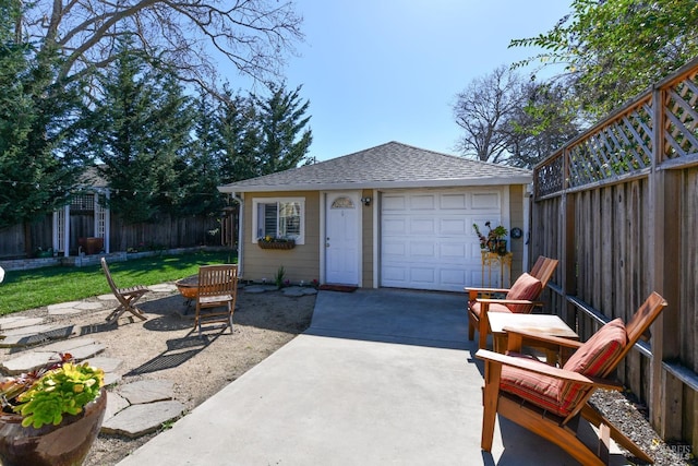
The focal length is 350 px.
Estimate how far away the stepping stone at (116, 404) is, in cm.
285.0
